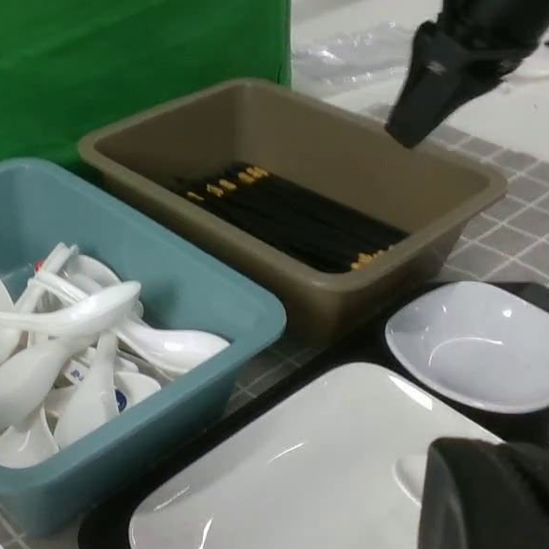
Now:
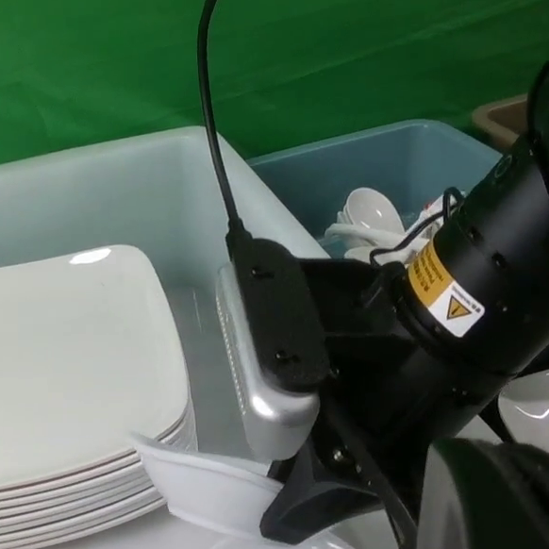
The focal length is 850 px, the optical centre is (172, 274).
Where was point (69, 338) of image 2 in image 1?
out of view
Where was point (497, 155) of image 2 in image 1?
[106, 200]
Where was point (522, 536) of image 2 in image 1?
on the gripper
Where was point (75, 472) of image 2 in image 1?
out of view
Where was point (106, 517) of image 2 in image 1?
out of view
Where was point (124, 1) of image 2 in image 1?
out of view
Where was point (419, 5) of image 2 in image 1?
out of view
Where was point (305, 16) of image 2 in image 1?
out of view
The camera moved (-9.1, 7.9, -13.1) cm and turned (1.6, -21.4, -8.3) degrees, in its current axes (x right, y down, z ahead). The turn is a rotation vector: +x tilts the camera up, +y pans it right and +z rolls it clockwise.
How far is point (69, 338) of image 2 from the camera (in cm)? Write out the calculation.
Same point in image 1: out of view, so can't triangulate
Depth by eye: about 63.2 cm
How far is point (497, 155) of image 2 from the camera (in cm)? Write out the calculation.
Same point in image 1: (106, 200)
Lens distortion: small
With the camera's turn undone = (106, 200) rotated by (-1.6, 21.4, 8.3) degrees = (440, 236)
Disparity in y = 236 - 155 = 81 px
Pixels from centre = 236 - 274 = -38 px
Depth = (focal length * move down - pixels from centre * move ahead) / disparity = (850 * 7.9 - (-38) * (-13.1)) / 81 = (6715 - 497.8) / 81 = 6217.2 / 81 = 76.8 cm
